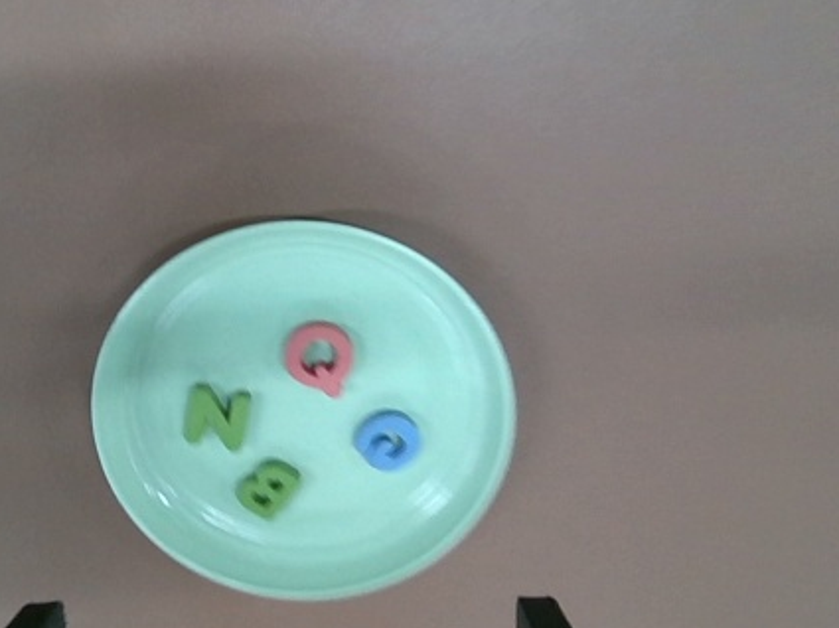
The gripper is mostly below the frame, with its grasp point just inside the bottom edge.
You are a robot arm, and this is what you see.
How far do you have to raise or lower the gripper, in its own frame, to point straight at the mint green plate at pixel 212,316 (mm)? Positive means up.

45

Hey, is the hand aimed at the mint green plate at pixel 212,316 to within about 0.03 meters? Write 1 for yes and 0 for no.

0

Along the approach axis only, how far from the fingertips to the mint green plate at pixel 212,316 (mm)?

207

